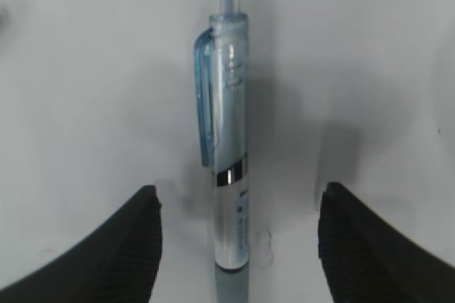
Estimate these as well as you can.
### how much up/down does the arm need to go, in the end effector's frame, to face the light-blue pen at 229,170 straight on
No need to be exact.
0.01 metres up

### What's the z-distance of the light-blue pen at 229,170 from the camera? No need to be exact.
approximately 0.12 metres

